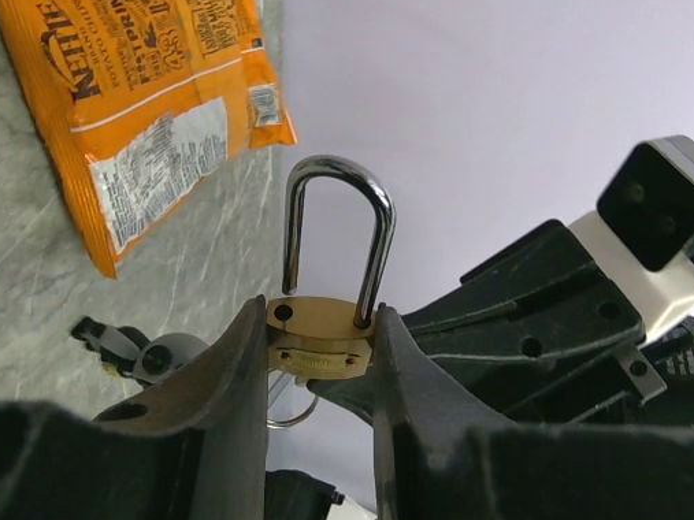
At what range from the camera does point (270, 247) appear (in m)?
0.676

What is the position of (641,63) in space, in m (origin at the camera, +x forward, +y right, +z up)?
(0.566, 0.317, 0.212)

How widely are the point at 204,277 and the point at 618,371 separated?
40.7cm

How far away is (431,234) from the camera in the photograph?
0.690 meters

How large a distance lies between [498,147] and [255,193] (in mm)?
292

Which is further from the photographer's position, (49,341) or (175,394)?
(49,341)

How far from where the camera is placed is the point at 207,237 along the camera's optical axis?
0.522 metres

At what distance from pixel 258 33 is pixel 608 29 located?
37.2 cm

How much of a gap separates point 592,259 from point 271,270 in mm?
517

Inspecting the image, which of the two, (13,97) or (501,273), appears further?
(13,97)

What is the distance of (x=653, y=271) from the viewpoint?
21.8cm

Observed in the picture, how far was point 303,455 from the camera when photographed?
2.868 ft

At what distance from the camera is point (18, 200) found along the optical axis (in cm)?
30.8

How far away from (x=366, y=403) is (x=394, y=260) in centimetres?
53.7

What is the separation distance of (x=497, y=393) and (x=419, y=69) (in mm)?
512

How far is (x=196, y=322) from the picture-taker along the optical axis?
1.724ft

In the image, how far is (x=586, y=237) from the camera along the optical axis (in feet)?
0.766

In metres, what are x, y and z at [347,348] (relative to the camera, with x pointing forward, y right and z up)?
(0.137, 0.000, -0.022)

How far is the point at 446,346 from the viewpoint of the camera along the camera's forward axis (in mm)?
184

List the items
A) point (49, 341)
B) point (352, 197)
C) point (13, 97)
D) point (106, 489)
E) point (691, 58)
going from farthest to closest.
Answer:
point (352, 197) > point (691, 58) > point (49, 341) > point (13, 97) > point (106, 489)

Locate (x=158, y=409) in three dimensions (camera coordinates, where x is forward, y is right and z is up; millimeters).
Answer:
(76, -27, -21)

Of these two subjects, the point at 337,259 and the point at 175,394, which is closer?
the point at 175,394

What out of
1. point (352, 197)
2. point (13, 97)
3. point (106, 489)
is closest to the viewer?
point (106, 489)
